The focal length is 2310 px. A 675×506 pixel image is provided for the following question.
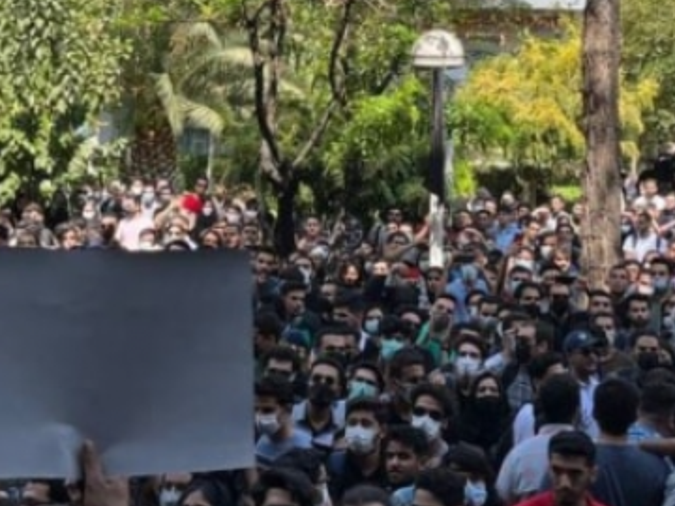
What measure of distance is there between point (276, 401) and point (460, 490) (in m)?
2.39

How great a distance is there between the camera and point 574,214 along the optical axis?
98.5 ft

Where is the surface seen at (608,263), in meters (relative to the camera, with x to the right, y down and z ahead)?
(2.29, 0.09, 19.60)

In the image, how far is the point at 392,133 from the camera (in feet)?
106

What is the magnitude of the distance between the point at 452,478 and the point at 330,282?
10403 millimetres

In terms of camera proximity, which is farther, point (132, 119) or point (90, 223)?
point (132, 119)

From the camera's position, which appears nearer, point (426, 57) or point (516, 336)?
point (516, 336)

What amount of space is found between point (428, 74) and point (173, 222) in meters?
4.16

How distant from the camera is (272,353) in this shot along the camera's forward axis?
12363 mm

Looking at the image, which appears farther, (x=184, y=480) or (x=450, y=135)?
(x=450, y=135)

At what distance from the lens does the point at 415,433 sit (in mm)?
9770

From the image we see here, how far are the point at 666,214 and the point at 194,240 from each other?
281 inches

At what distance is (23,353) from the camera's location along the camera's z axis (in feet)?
17.4

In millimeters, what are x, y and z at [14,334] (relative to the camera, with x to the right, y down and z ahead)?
(-739, 186, 5294)

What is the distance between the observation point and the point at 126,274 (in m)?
5.33

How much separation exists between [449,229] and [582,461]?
1844cm

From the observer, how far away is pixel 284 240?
23.5 metres

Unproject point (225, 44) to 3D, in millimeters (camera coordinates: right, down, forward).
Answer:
(-1827, -3424, 37815)

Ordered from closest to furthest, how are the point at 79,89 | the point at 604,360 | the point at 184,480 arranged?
the point at 184,480
the point at 604,360
the point at 79,89

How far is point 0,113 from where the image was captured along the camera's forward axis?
33872mm

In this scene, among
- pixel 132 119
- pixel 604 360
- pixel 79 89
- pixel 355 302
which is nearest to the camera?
pixel 604 360

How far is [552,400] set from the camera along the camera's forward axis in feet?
31.2

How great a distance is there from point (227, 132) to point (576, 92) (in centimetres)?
765
